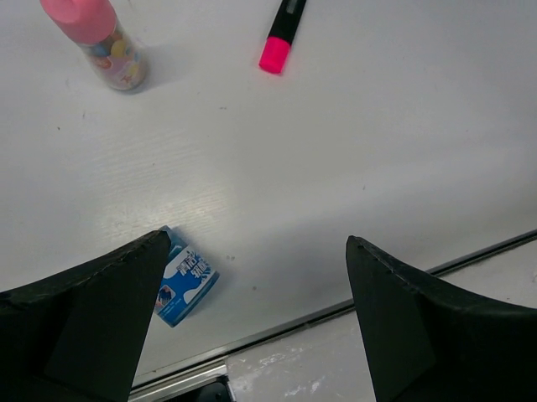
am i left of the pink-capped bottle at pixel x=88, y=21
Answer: nope
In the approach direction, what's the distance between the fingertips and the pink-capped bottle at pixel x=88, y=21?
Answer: For the fingertips to be even with the pink-capped bottle at pixel x=88, y=21, the arm must advance 6.4 inches.
